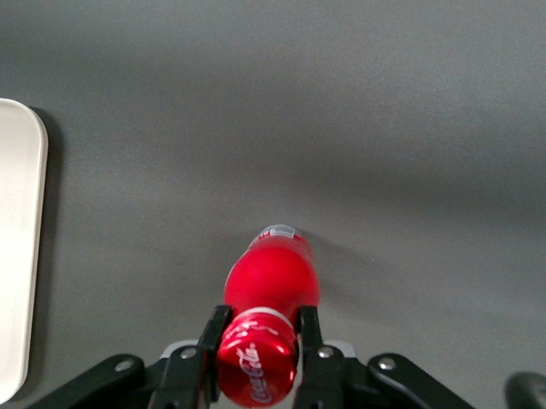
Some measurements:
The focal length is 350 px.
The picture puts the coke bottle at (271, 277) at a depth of 15.9 cm.
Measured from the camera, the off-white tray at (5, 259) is 30.3 cm away.
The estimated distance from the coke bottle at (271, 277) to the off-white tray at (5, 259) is 26.9 cm.
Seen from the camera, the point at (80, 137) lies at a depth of 29.6 cm.
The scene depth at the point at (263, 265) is 16.6 cm.
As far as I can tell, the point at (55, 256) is 30.2 cm from the camera.
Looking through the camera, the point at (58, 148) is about 29.8 cm away.
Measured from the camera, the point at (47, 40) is 29.5 cm away.
